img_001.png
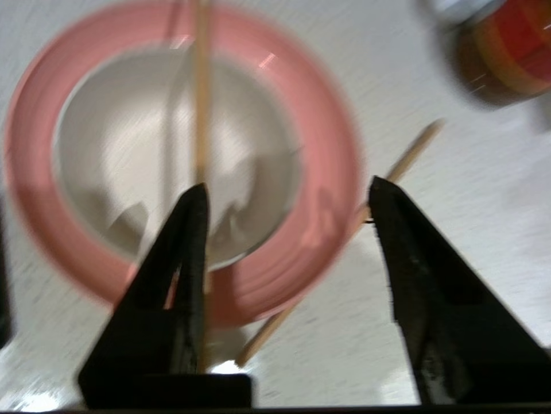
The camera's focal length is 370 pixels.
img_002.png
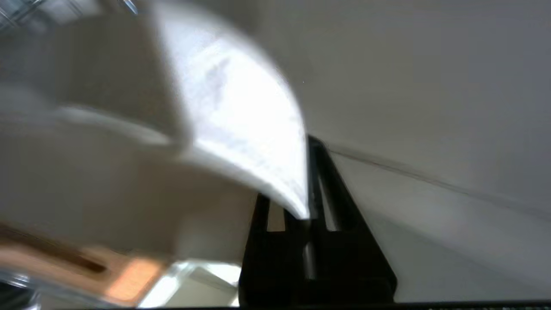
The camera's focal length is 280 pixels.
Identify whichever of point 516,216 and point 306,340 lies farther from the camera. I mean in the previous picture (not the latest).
point 516,216
